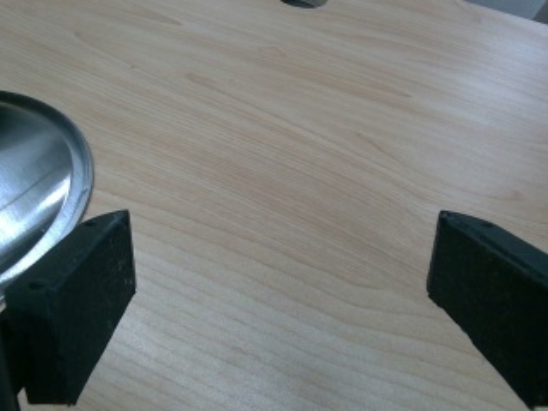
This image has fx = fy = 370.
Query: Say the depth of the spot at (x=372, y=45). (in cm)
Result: 29.3 cm.
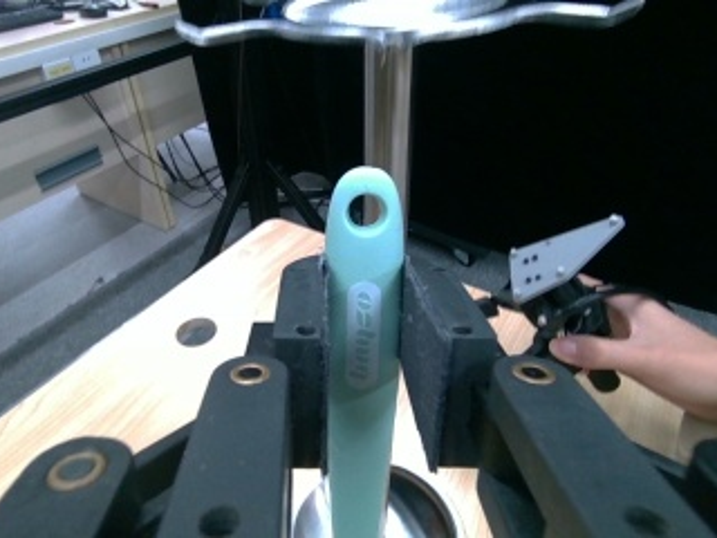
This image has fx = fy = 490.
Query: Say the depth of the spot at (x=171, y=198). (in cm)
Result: 191.3 cm.
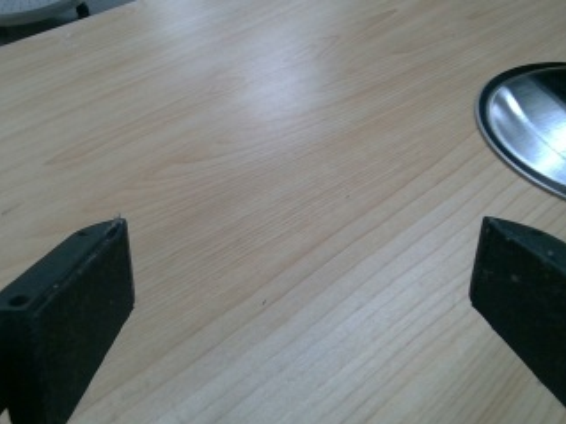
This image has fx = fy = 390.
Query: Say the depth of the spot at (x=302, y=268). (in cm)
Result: 20.0 cm.
